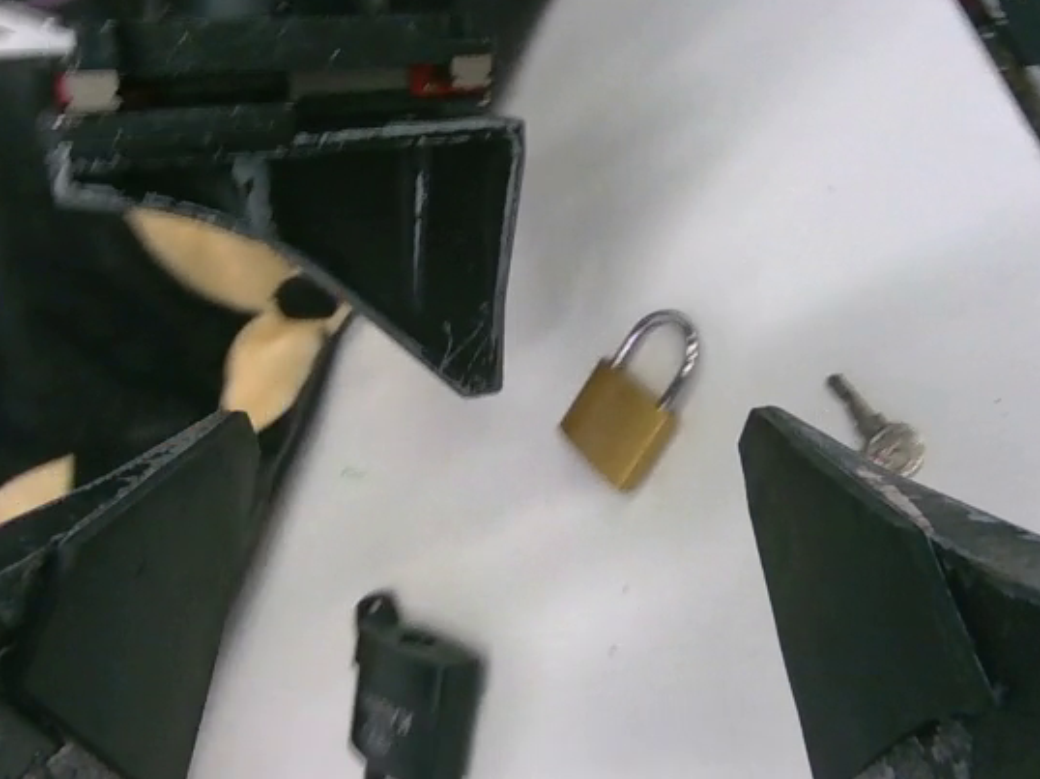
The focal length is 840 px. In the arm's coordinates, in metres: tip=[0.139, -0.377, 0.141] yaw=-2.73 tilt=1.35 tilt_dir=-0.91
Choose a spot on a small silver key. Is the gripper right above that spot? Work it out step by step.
Small silver key: at (894, 445)
Spot straight below the gripper: (843, 494)
Offset right in the picture ≈ 0.016 m
Offset up in the picture ≈ 0.010 m
Picture right, in the arm's axes = (cos(yaw), sin(yaw)) = (cos(-2.73), sin(-2.73)) = (-0.916, -0.400)
Picture up, in the arm's axes = (-sin(yaw), cos(yaw)) = (0.400, -0.916)
Move = offset right × picture right + offset up × picture up = 0.016 × (-0.916, -0.400) + 0.010 × (0.400, -0.916) = (-0.011, -0.016) m
New position = tip + move = (0.139, -0.377) + (-0.011, -0.016) = (0.128, -0.393) m
Length of the move = √((-0.011)² + (-0.016)²) = 0.019 m
Lined up (within 0.02 m)? 0.019 < 0.02, so yes
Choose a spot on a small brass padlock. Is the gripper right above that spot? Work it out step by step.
Small brass padlock: at (621, 420)
Spot straight below the gripper: (843, 494)
Offset right in the picture ≈ -0.066 m
Offset up in the picture ≈ 0.031 m
Picture right, in the arm's axes = (cos(yaw), sin(yaw)) = (cos(-2.73), sin(-2.73)) = (-0.916, -0.400)
Picture up, in the arm's axes = (-sin(yaw), cos(yaw)) = (0.400, -0.916)
Move = offset right × picture right + offset up × picture up = -0.066 × (-0.916, -0.400) + 0.031 × (0.400, -0.916) = (0.073, -0.002) m
New position = tip + move = (0.139, -0.377) + (0.073, -0.002) = (0.212, -0.379) m
Length of the move = √(0.073² + (-0.002)²) = 0.073 m
Lined up (within 0.02 m)? 0.073 ≥ 0.02, so no
